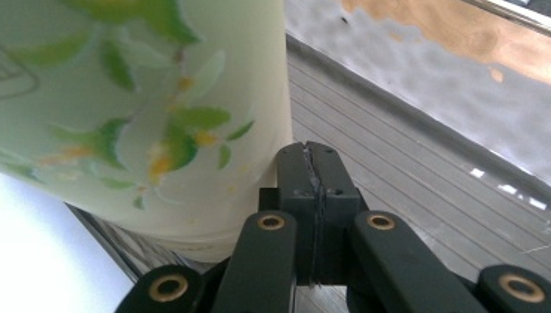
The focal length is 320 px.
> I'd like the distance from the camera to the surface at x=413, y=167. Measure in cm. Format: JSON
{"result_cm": 17.4}
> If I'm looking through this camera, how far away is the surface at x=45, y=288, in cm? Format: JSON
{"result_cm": 16.4}
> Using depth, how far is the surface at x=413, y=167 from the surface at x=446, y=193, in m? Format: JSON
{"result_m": 0.020}
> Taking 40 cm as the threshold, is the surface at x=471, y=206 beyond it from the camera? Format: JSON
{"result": false}
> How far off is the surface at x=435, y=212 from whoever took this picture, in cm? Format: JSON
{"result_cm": 16.3}
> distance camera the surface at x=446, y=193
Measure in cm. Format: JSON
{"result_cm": 16.6}
